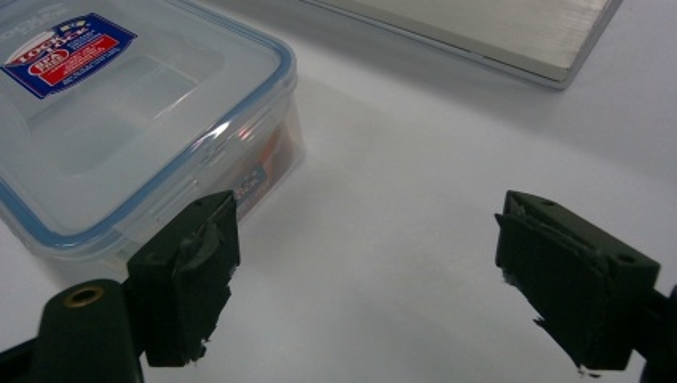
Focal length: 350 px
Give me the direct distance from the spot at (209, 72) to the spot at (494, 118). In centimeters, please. 16.3 cm
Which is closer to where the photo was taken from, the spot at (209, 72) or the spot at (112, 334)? the spot at (112, 334)
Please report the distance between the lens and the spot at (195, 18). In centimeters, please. 17.3 cm
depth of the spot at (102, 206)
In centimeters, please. 11.9 cm
